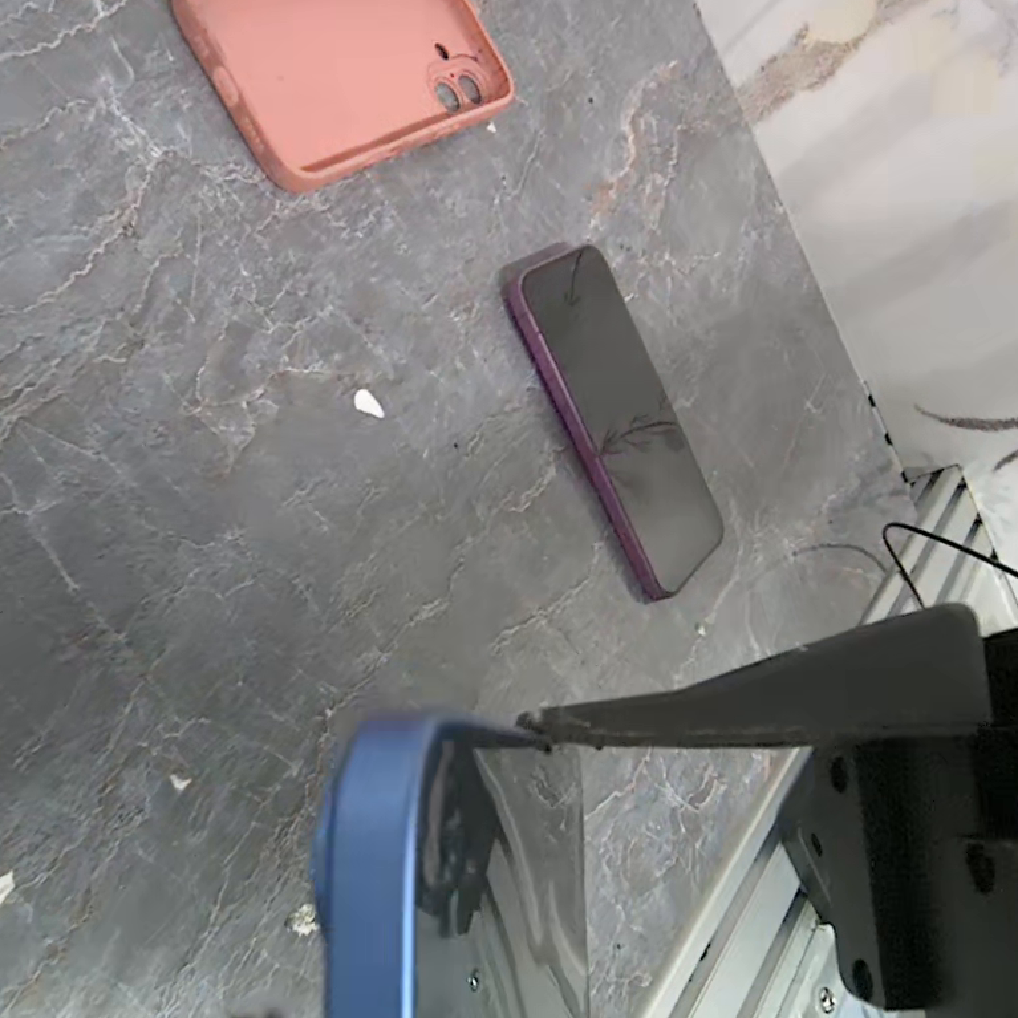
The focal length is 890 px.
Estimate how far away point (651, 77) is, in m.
0.516
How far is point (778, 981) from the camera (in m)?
0.382
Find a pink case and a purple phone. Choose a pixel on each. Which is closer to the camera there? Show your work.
Pink case: pixel (345, 49), depth ≈ 34.3 cm
Purple phone: pixel (567, 303), depth ≈ 38.7 cm
Depths: 34.3 < 38.7
Closer to the camera: pink case
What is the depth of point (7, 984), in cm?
19.8
